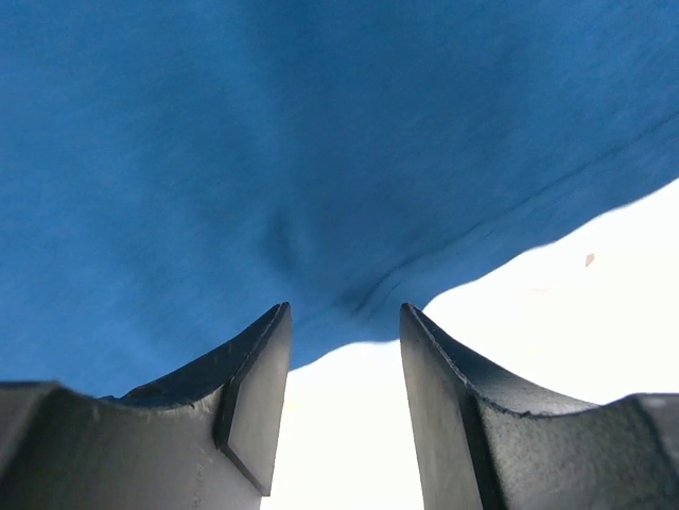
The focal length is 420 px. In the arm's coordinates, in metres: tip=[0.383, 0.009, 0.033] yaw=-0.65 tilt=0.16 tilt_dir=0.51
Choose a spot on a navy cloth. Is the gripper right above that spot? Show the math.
Navy cloth: at (215, 159)
Going straight down, the gripper lands at: (340, 267)
Error right in the picture ≈ -0.039 m
Error up in the picture ≈ 0.050 m
Picture right, in the arm's axes = (cos(yaw), sin(yaw)) = (cos(-0.65), sin(-0.65)) = (0.796, -0.605)
Picture up, in the arm's axes = (-sin(yaw), cos(yaw)) = (0.605, 0.796)
Move = error right × picture right + error up × picture up = -0.039 × (0.796, -0.605) + 0.050 × (0.605, 0.796) = (-0.001, 0.063) m
Target = tip + move = (0.383, 0.009) + (-0.001, 0.063) = (0.382, 0.072) m
Distance to move = √((-0.001)² + 0.063²) = 0.063 m
Lined up (within 0.02 m)? 0.063 ≥ 0.02, so no
